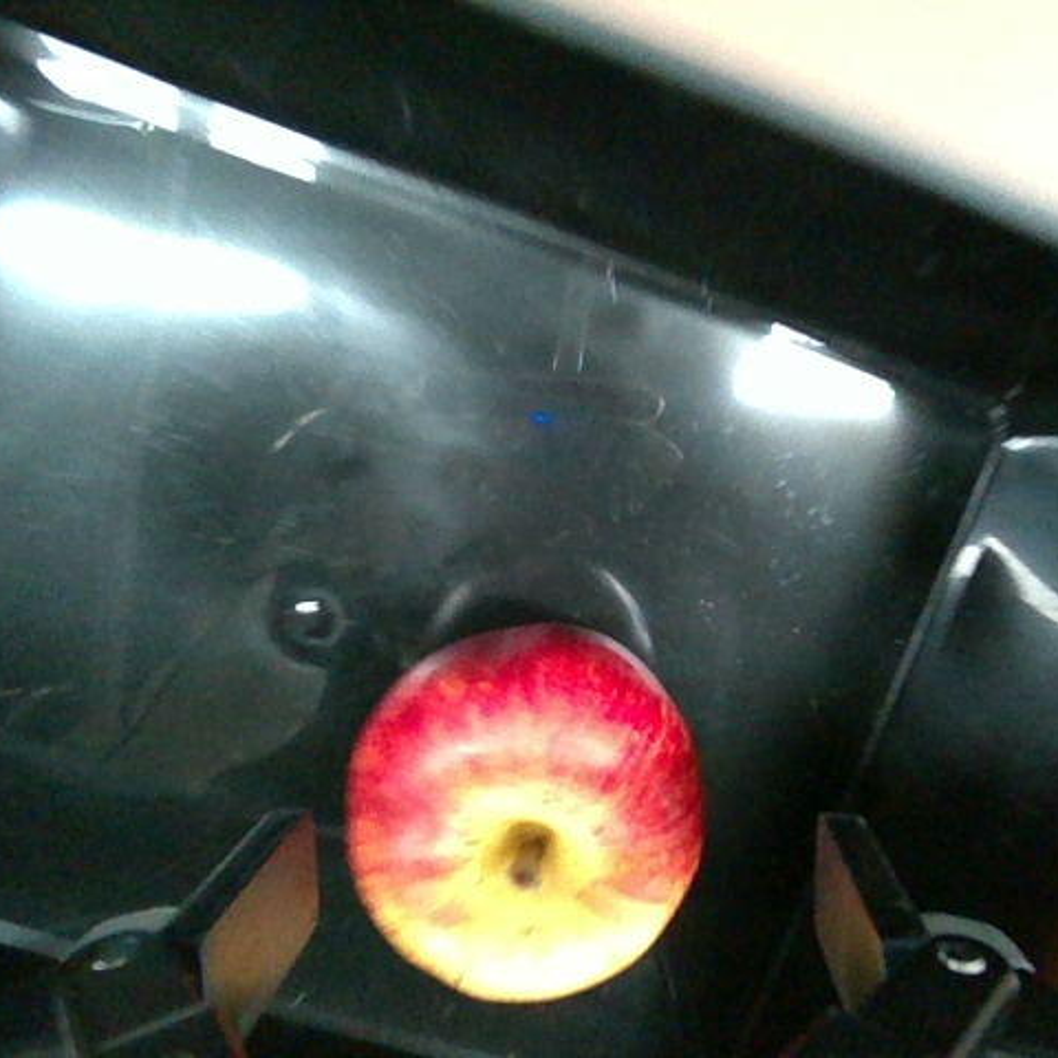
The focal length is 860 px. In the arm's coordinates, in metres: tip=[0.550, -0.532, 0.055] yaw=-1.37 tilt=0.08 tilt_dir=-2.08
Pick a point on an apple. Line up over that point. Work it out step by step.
Apple: at (527, 812)
Where the gripper would land: (566, 861)
Offset right in the image: about -0.006 m
Offset up in the image: about 0.015 m
Image right, in the arm's axes = (cos(yaw), sin(yaw)) = (cos(-1.37), sin(-1.37)) = (0.199, -0.980)
Image up, in the arm's axes = (-sin(yaw), cos(yaw)) = (0.980, 0.199)
Move = offset right * image right + offset up * image up = -0.006 * (0.199, -0.980) + 0.015 * (0.980, 0.199) = (0.014, 0.009) m
Target = tip + move = (0.550, -0.532) + (0.014, 0.009) = (0.564, -0.523) m
Length of the move = sqrt(0.014^2 + 0.009^2) = 0.017 m
Lined up before moving (within 0.02 m)? 0.017 < 0.02, so yes
